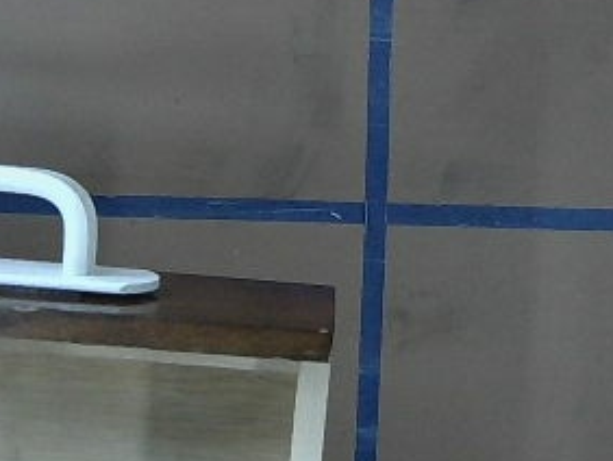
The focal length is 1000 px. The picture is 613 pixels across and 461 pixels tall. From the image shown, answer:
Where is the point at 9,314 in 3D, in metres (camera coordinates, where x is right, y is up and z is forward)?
(-0.080, -0.023, 0.280)

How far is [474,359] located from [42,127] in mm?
222

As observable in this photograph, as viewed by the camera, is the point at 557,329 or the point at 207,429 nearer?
the point at 207,429

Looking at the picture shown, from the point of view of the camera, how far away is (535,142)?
0.440 metres

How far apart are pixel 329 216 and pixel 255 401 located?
139 mm

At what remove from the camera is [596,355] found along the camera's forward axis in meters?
0.461

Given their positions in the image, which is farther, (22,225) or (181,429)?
(22,225)

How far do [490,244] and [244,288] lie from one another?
0.156 meters

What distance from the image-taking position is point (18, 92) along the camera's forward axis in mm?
448

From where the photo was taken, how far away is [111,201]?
0.457 meters

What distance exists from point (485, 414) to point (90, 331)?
24.4 cm

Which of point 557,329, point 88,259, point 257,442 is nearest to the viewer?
point 88,259

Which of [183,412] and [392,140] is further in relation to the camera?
[392,140]

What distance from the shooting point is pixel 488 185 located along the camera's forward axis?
0.446 meters

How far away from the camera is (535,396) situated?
18.38 inches

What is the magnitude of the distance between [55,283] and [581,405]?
270 mm

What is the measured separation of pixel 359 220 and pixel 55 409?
0.540 feet

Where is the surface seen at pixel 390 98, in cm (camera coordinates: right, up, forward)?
(3.7, 5.8, 44.0)

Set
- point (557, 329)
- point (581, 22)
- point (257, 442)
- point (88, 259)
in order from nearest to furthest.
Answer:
point (88, 259), point (257, 442), point (581, 22), point (557, 329)

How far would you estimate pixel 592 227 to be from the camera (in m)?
0.447

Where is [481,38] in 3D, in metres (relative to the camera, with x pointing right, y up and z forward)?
(0.076, 0.084, 0.431)

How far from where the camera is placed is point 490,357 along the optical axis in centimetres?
46.4

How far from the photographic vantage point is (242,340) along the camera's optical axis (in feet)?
0.917
